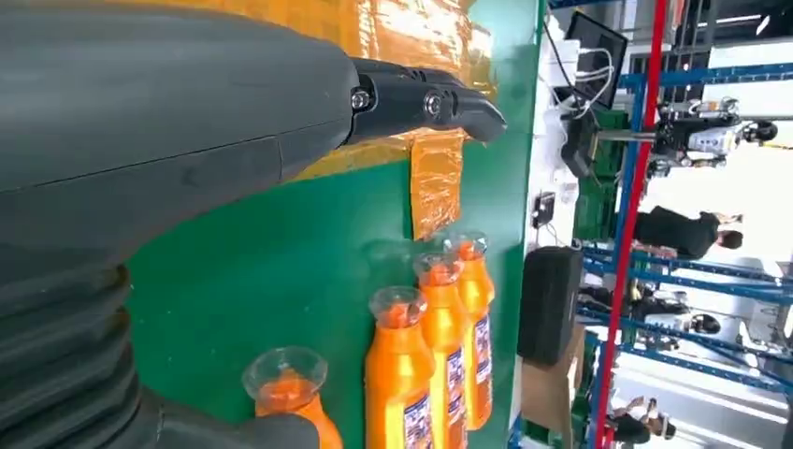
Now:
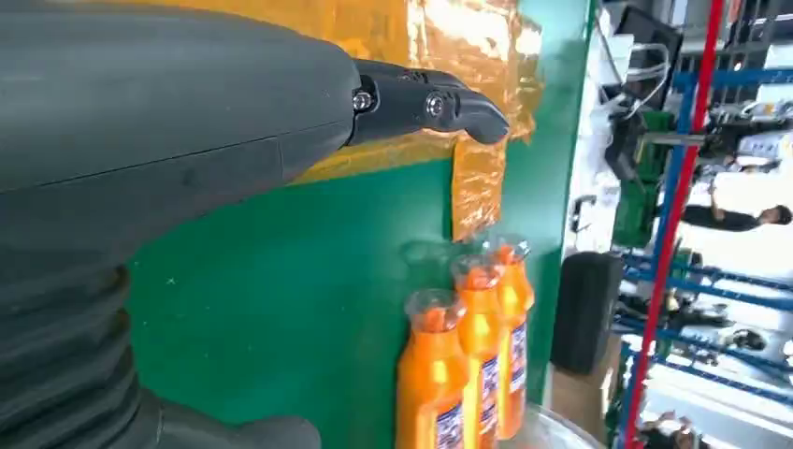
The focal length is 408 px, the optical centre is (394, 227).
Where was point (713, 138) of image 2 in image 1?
[665, 135]
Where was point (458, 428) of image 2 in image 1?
[426, 420]
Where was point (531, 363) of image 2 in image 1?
[496, 355]
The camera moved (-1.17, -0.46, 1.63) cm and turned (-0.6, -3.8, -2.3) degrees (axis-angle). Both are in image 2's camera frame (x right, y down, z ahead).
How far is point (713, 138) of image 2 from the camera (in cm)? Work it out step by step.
Match in image 1: (665, 135)
Lens distortion: small
Without the rotation = (665, 135) rotated by (0.6, 3.8, 2.3) degrees = (710, 138)
Disparity in x = 710 - 713 = -3 px, too small to triangulate
Depth by eye ≈ 332.7 cm
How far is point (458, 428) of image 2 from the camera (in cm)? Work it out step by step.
Match in image 1: (426, 420)
Lens distortion: small
Without the rotation = (426, 420) rotated by (0.6, 3.8, 2.3) degrees = (445, 418)
Disparity in x = 445 - 458 = -13 px
Pixels from centre = 445 - 394 = 51 px
Depth = (focal length × move right - pixels from centre × move ahead) / disparity = (408 × (-1.17) - 51 × 1.63) / (-13) = (-477.36 - 83.13) / (-13) = -560.49 / (-13) = 43.1 cm
